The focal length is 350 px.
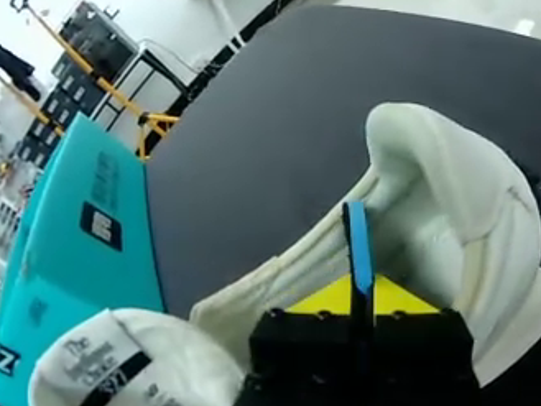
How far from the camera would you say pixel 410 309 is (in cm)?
8.7

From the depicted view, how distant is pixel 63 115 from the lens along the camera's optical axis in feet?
7.57

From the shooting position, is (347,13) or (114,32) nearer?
(347,13)

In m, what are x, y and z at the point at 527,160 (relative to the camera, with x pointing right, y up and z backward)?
(0.148, 0.022, -0.161)

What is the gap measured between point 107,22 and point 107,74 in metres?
0.39

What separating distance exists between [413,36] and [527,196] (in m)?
0.25

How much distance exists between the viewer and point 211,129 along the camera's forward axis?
0.48 metres

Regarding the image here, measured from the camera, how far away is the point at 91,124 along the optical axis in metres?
0.55

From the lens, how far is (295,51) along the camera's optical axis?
0.44 m

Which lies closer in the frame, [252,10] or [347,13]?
[347,13]

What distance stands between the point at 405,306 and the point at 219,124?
418 mm

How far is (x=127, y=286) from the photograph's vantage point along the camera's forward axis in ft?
1.07

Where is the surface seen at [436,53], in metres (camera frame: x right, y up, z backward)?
(0.140, 0.129, -0.254)

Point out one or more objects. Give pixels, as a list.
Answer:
- insole (137, 396)

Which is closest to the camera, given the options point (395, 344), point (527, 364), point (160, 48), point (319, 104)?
point (395, 344)

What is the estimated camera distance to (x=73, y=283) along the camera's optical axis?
26.6 centimetres

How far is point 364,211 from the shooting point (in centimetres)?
12.6

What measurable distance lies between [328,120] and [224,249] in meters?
0.15
